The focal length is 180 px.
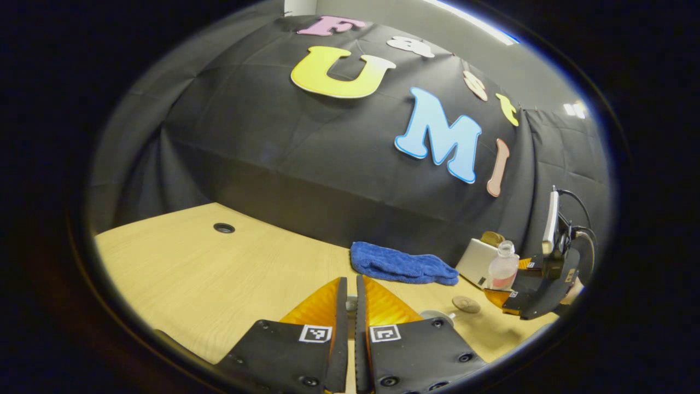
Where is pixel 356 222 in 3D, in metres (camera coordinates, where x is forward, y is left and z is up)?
(0.537, -0.019, -0.067)

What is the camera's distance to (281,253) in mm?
355

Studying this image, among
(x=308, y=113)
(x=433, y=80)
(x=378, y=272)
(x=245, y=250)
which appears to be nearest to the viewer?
(x=245, y=250)

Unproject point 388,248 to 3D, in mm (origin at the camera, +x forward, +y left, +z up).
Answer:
(555, -127, -172)

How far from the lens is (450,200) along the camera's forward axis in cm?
56.9

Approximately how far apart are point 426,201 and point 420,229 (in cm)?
11.3

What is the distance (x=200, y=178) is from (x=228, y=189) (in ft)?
0.463

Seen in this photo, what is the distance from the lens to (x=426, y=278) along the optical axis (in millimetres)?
416

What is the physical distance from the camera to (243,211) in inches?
19.44

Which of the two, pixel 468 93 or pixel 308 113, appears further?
pixel 468 93

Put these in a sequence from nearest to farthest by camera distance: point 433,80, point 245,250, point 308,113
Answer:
point 245,250, point 308,113, point 433,80

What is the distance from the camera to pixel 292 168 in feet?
1.587

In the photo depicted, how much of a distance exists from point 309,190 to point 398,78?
58.8cm

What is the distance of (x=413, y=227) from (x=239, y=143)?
2.160 feet

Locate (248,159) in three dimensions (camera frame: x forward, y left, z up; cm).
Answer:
(45.8, 31.2, 15.3)

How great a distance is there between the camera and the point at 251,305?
164mm

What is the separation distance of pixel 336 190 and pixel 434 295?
0.430 m

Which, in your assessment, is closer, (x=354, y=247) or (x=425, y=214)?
(x=354, y=247)

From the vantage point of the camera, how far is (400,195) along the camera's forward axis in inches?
21.27

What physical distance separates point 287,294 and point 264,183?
0.381 m

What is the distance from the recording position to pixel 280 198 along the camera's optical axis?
497 millimetres

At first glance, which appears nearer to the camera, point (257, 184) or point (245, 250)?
point (245, 250)

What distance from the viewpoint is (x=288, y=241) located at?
0.436 meters
